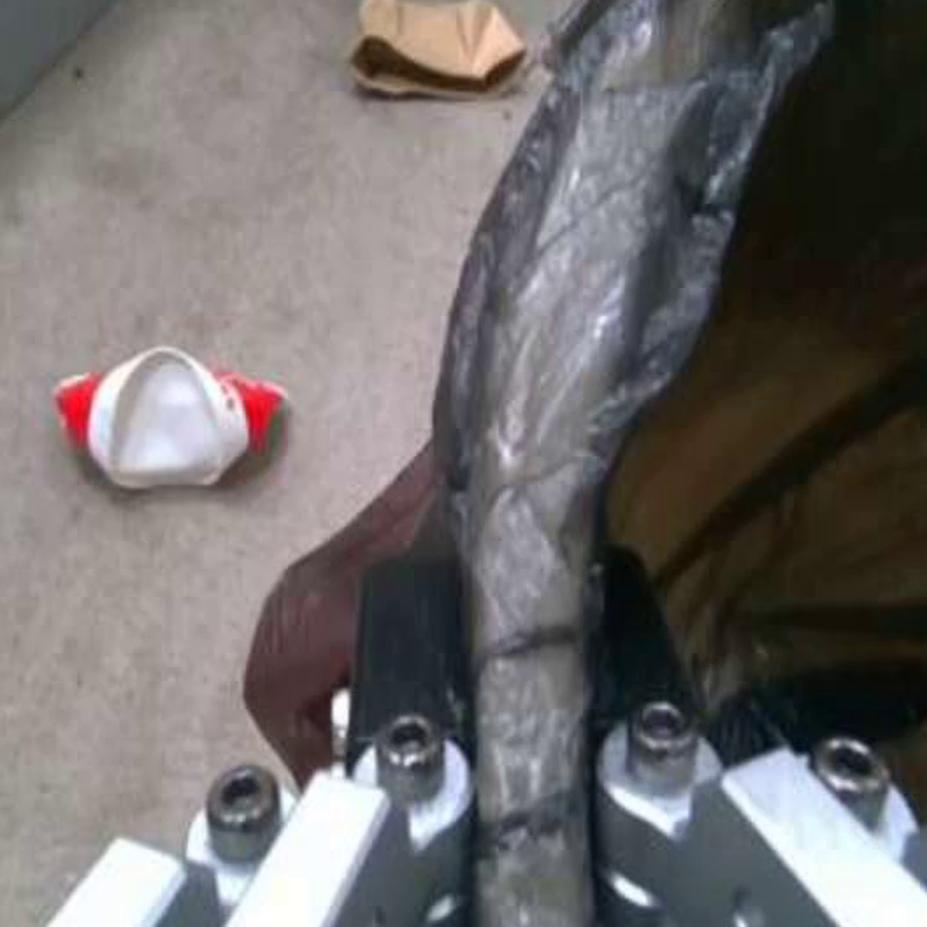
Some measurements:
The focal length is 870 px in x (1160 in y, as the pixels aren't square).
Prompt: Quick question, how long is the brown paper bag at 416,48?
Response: Somewhere around 7.4 inches.

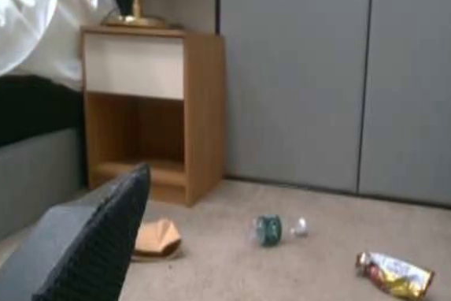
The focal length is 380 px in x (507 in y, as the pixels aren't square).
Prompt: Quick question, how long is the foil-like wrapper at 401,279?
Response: Somewhere around 7.3 inches.

